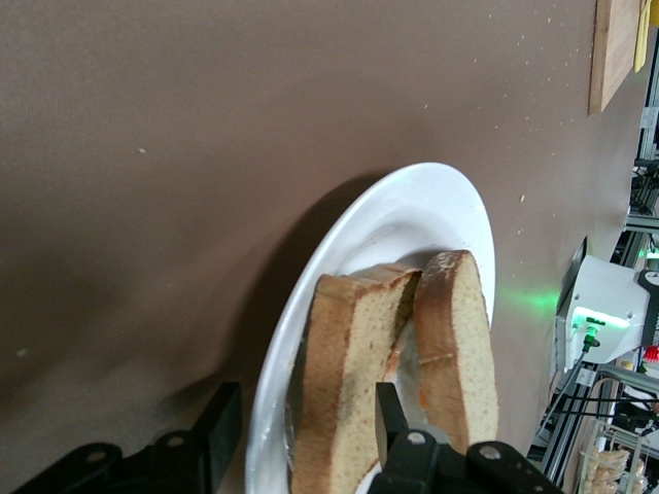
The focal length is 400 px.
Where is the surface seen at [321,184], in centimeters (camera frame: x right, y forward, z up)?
(-0.5, 18.7, 3.1)

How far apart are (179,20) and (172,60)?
13mm

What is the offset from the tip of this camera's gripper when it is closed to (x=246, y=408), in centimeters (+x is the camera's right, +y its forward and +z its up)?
(-2.8, 1.1, -0.7)

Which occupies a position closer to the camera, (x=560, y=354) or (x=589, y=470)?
(x=560, y=354)

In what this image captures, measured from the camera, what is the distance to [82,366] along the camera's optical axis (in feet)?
0.40

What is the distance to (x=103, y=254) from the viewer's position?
0.12 m

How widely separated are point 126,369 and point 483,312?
189 mm

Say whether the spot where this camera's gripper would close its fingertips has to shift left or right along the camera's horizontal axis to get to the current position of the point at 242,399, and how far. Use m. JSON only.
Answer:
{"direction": "left", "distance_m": 0.029}

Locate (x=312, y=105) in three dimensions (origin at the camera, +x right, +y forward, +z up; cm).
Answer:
(-0.9, 17.5, 6.4)

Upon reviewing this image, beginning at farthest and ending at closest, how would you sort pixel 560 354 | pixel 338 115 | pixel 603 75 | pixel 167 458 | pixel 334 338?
1. pixel 560 354
2. pixel 603 75
3. pixel 338 115
4. pixel 334 338
5. pixel 167 458

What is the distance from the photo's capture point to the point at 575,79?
0.49 metres

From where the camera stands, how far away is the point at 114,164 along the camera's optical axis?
0.392 ft

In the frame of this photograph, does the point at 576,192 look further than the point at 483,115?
Yes

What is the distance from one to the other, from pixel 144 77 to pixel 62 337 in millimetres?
82

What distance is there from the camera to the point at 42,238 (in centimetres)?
10.9

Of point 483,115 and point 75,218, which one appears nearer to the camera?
point 75,218

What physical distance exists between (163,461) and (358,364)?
83 millimetres

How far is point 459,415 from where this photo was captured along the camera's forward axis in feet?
0.61

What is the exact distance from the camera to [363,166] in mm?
208

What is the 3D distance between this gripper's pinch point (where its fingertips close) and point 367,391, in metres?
0.03

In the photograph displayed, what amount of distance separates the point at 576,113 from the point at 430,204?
0.43m

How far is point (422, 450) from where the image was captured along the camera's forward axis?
0.355 ft

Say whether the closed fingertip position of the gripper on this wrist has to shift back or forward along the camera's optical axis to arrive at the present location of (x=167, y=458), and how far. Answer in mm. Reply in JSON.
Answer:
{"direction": "back", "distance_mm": 59}

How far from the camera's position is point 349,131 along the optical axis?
0.642 ft

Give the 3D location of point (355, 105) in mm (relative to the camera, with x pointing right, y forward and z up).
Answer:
(11, 196, 72)

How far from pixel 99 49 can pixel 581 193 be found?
69.2cm

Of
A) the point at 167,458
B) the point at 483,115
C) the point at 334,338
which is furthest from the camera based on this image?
the point at 483,115
